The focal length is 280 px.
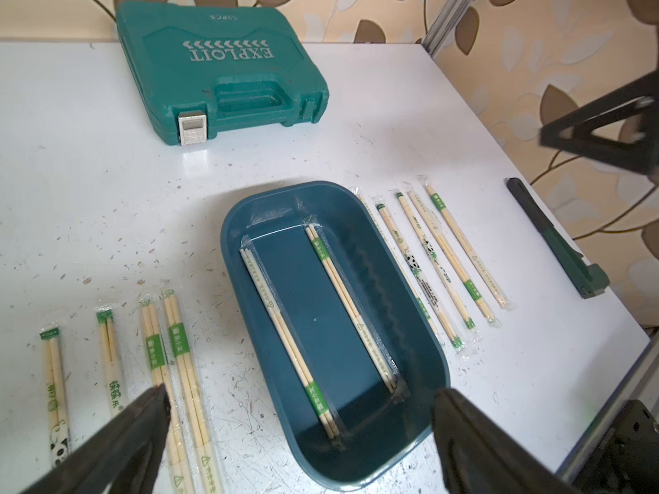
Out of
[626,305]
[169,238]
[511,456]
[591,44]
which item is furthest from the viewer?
[626,305]

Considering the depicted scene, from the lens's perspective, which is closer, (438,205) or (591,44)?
(438,205)

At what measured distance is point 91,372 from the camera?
21.4 cm

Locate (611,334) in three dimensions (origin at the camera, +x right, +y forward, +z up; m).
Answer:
(0.442, 0.483, -0.130)

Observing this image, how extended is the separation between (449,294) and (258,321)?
26.0 cm

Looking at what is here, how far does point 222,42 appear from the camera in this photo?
0.355 metres

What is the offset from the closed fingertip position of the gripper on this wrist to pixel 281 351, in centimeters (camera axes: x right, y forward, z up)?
(-4.1, 18.3, -5.0)

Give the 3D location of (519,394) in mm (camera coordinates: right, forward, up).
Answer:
(234, 369, -171)

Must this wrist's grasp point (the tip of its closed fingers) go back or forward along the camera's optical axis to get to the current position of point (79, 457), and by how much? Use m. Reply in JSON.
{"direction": "back", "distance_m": 0.036}

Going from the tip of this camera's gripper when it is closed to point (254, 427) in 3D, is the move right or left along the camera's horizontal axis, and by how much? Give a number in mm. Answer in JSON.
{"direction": "left", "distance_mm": 59}

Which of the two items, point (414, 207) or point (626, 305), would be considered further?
point (626, 305)

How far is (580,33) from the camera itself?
0.539 meters

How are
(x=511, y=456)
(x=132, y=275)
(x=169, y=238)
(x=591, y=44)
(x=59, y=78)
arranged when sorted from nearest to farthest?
(x=511, y=456), (x=132, y=275), (x=169, y=238), (x=59, y=78), (x=591, y=44)

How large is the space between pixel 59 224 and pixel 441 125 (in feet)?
1.995

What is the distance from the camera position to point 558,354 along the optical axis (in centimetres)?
42.1

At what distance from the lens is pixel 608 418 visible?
404 mm

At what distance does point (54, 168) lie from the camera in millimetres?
264

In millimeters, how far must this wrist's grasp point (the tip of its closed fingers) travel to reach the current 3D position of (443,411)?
47

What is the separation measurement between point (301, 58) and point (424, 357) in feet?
1.329

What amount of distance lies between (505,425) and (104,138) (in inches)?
22.21

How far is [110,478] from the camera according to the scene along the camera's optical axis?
0.208 feet

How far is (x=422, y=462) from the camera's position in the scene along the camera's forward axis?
0.952 feet

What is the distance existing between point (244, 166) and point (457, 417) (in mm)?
342

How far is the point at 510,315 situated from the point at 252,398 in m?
0.367

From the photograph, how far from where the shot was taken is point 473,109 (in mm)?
704

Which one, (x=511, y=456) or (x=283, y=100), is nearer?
(x=511, y=456)

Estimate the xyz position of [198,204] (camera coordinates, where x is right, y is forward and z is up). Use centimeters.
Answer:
(-15.5, 30.9, 4.7)
